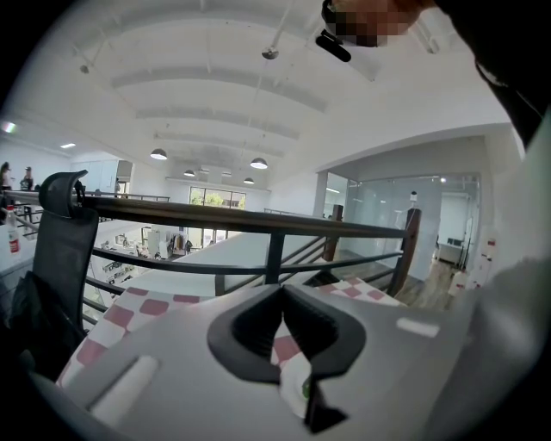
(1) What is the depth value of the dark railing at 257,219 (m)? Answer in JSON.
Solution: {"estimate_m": 0.46}
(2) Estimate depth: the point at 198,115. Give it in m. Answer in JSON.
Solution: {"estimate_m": 2.70}
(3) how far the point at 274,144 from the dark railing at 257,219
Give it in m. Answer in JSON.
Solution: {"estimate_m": 4.56}
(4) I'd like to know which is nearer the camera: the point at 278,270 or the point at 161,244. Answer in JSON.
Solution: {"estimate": "point at 278,270"}
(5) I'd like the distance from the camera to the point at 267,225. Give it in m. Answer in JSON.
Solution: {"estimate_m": 0.47}
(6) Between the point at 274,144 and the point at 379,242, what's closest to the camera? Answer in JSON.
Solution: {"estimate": "point at 379,242"}
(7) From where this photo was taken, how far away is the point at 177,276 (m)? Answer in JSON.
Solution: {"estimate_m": 1.40}
